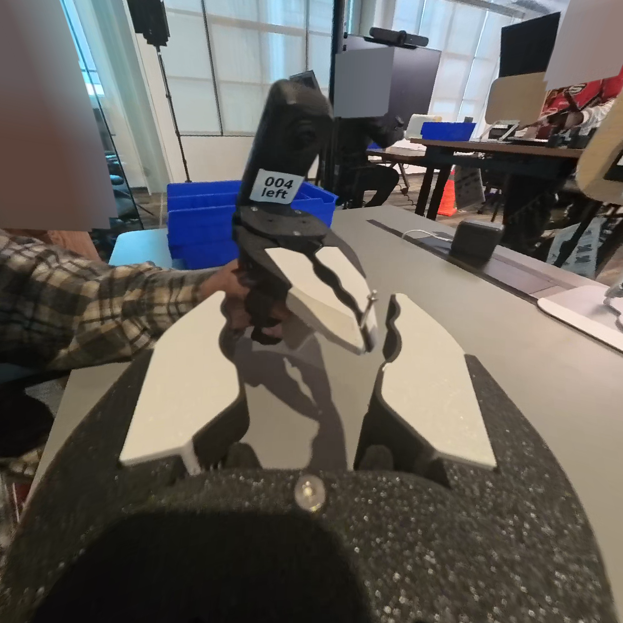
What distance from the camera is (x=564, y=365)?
289mm

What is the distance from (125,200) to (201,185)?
199.2 cm

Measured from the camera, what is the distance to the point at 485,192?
3.94 m

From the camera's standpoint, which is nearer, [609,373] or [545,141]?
[609,373]

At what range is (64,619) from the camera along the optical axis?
3.6cm

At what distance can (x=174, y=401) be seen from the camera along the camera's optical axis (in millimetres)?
70

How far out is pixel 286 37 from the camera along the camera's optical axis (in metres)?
4.02

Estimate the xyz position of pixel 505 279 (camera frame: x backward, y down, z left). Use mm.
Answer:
(-449, -54, -332)

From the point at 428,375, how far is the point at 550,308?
1.389ft

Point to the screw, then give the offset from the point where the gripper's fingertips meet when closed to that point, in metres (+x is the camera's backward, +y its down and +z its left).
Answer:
(368,311), offset (-0.011, 0.010, -0.034)

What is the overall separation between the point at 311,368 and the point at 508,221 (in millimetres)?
2037

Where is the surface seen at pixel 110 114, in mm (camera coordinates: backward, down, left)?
(-3418, -2577, 2624)

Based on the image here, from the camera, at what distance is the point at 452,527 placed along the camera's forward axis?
0.04 meters

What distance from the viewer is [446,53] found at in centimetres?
488.0

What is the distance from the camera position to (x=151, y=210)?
3281 millimetres

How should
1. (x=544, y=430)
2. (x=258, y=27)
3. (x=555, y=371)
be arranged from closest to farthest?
(x=544, y=430) < (x=555, y=371) < (x=258, y=27)

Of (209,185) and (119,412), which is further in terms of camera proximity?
(209,185)

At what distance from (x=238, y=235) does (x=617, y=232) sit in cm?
199.8
